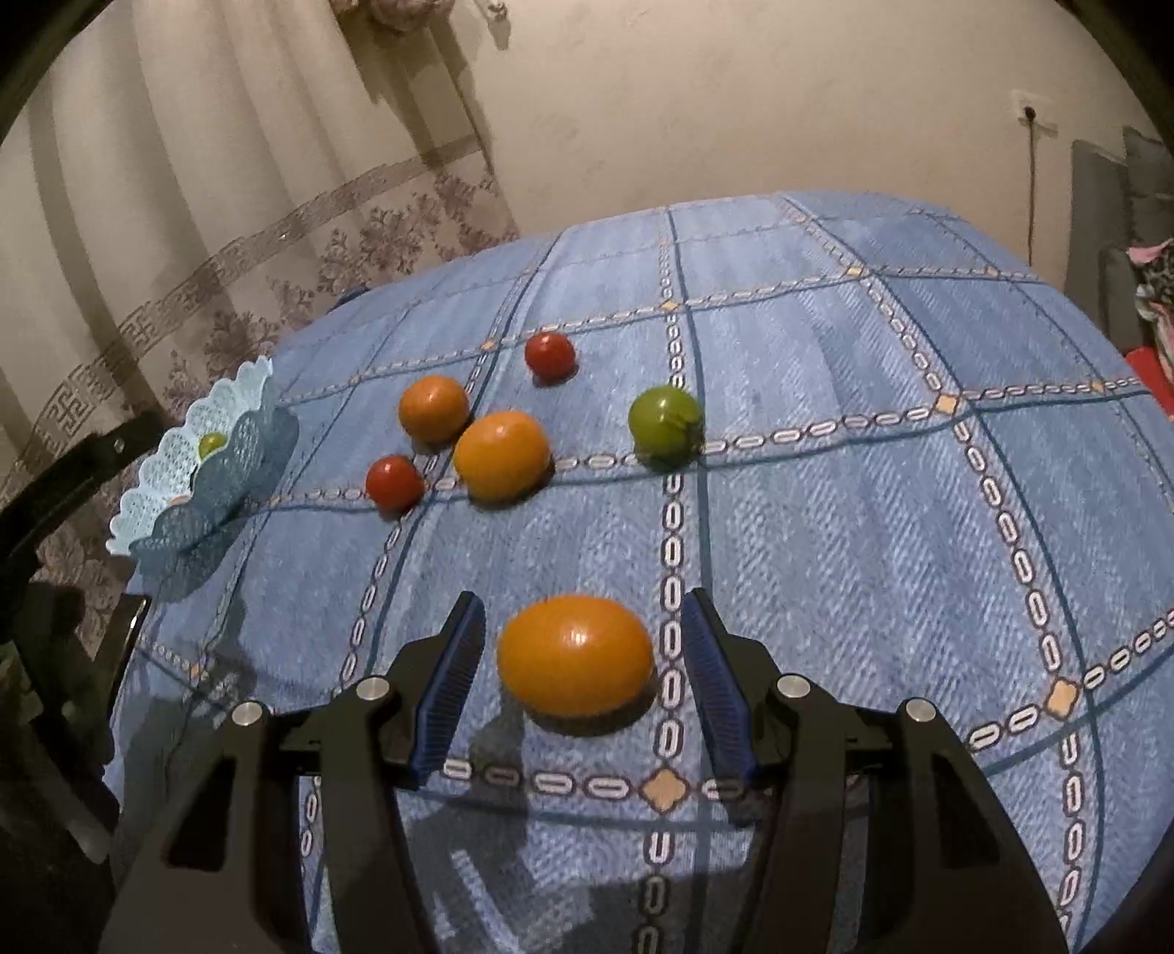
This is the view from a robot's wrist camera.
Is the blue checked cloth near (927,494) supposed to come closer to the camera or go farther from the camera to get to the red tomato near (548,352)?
farther
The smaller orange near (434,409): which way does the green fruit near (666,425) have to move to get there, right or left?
left
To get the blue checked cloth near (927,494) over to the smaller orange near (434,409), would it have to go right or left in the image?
left
